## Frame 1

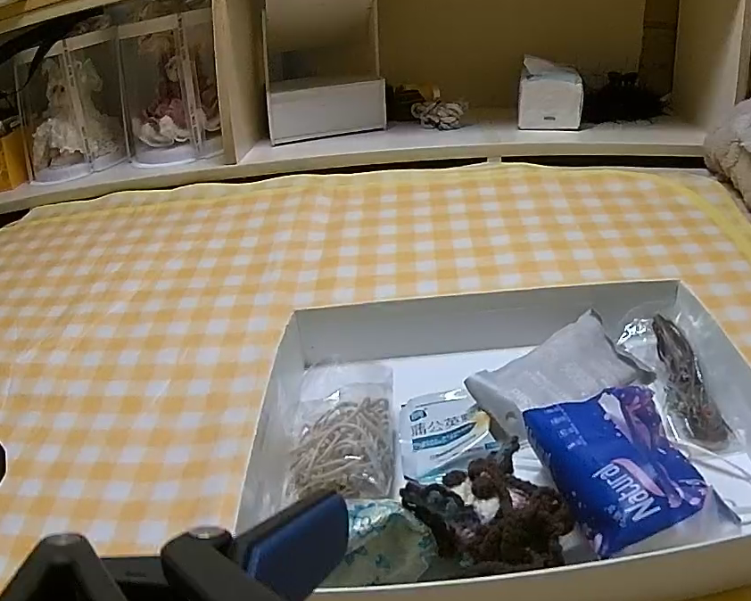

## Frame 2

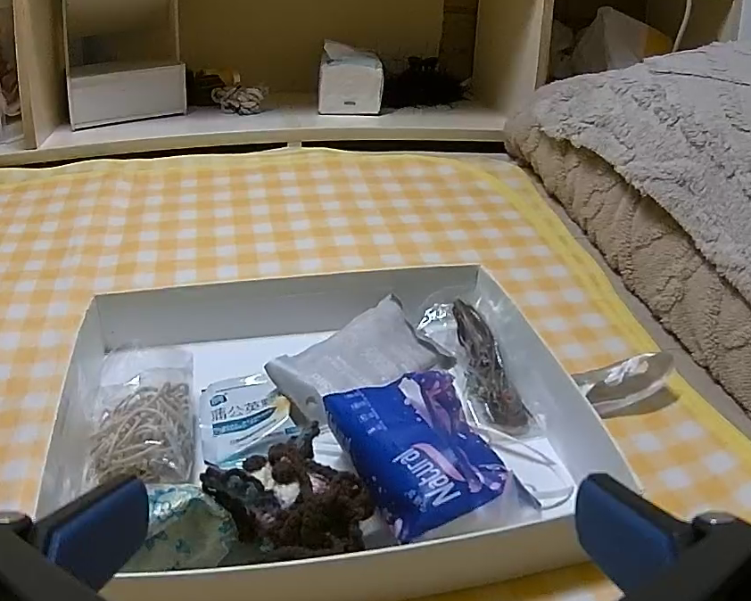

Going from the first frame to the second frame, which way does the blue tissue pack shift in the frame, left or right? left
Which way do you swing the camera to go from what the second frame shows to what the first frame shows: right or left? left
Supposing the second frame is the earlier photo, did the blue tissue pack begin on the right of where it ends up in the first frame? no
